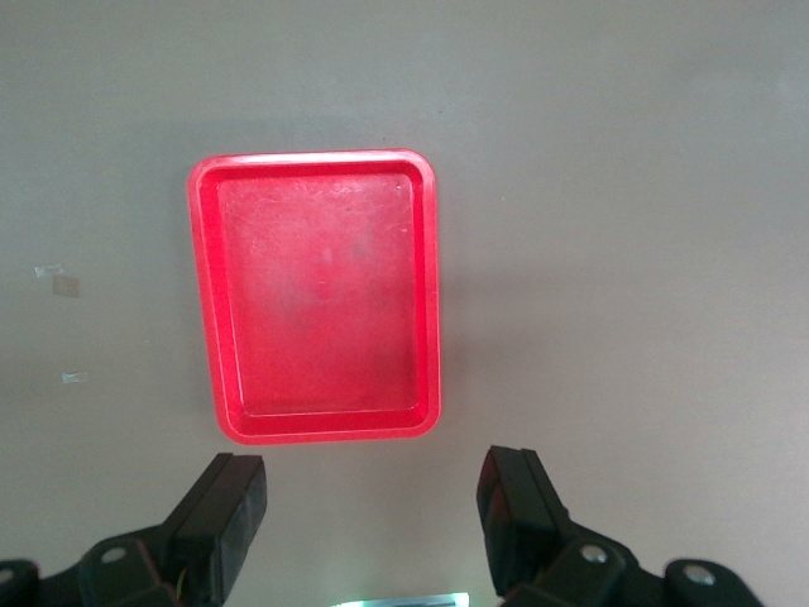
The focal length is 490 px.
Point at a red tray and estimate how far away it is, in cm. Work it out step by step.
Position in the image: (316, 252)
Edge pixels: (310, 154), (321, 440)
Size in pixels = sqrt((321 - 310)^2 + (440 - 154)^2) = 286 px
Physical size ≈ 33.1 cm
Distance = focal length * physical size / size in pixels = 490 * 33.1 / 286 = 56.7 cm
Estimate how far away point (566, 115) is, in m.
0.541
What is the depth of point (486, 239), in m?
0.568
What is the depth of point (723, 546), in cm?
67.6
